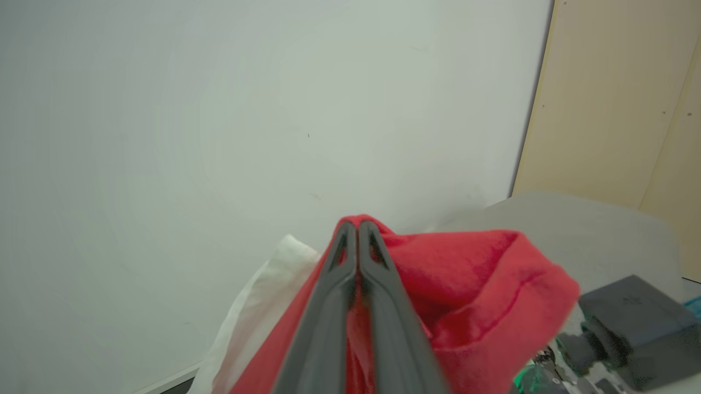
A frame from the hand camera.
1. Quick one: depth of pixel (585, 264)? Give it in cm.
~56.2 centimetres.
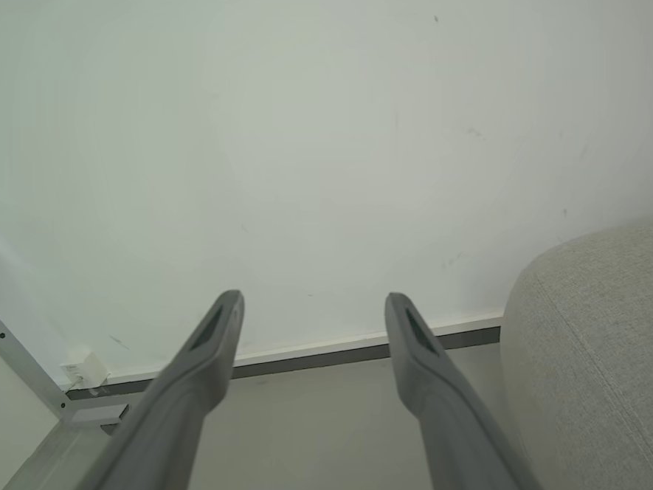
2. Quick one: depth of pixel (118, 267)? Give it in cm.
~78.7 centimetres.
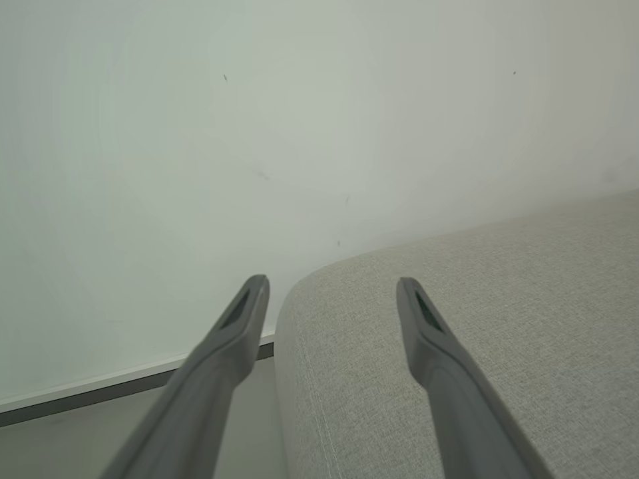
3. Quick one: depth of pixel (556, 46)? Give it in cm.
~65.1 centimetres.
